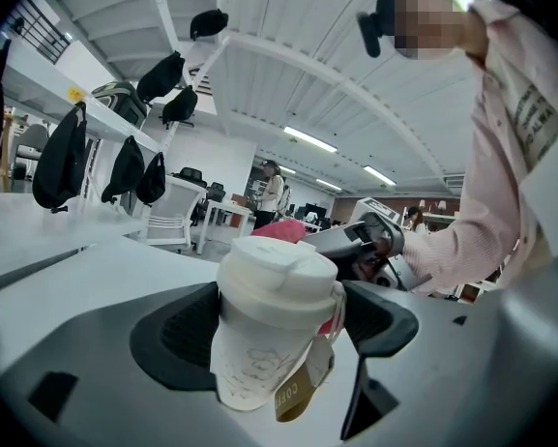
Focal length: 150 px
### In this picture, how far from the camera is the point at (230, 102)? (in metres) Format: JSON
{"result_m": 2.59}

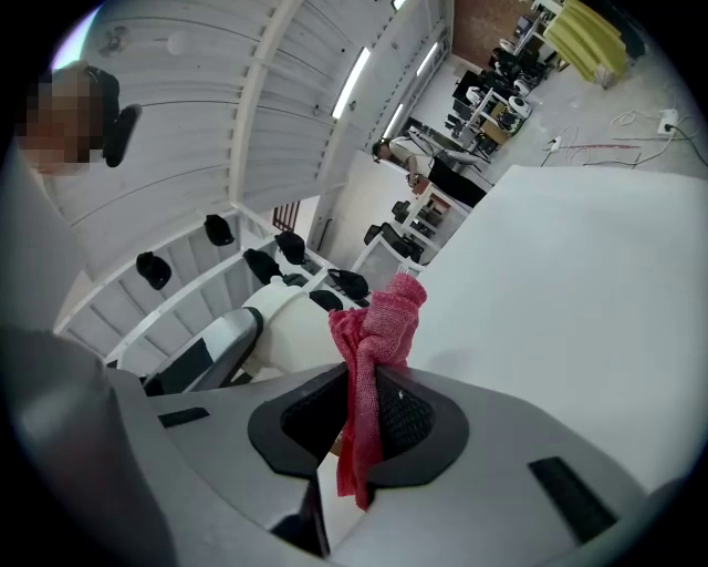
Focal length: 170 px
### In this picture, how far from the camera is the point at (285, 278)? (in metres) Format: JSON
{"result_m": 1.09}

